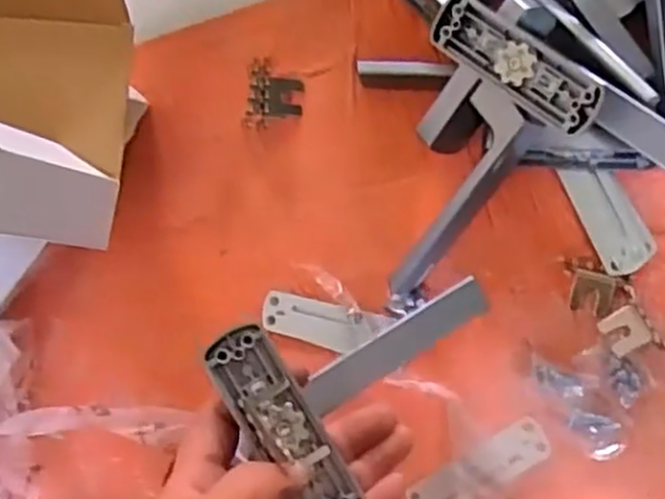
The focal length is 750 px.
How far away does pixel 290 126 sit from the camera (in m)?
0.488

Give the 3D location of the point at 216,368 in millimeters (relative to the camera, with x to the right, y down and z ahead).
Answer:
(-50, 52, 330)

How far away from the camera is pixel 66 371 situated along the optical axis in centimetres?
53.0

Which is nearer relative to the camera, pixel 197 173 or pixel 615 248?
pixel 615 248

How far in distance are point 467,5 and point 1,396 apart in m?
0.380

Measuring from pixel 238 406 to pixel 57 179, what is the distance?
15.9 cm

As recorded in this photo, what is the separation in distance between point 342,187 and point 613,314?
0.183 meters

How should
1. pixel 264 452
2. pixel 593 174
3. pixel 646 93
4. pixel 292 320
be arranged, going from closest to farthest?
pixel 264 452 → pixel 646 93 → pixel 593 174 → pixel 292 320

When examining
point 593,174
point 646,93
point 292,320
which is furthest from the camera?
point 292,320

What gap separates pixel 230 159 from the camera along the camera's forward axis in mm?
494

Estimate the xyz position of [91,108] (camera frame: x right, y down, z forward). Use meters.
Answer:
(-0.139, -0.081, 0.441)

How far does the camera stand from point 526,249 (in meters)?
0.459

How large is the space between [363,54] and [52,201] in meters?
0.207

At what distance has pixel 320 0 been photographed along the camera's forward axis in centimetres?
47.8

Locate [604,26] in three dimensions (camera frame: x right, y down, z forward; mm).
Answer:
(152, -125, 415)

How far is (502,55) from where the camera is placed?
38.7 centimetres

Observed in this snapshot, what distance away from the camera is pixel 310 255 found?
48.3cm

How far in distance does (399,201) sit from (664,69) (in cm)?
17.0

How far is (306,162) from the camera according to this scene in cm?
48.5

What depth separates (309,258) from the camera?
48.3 cm

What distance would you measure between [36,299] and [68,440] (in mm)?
99

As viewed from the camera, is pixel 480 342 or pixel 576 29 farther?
pixel 480 342
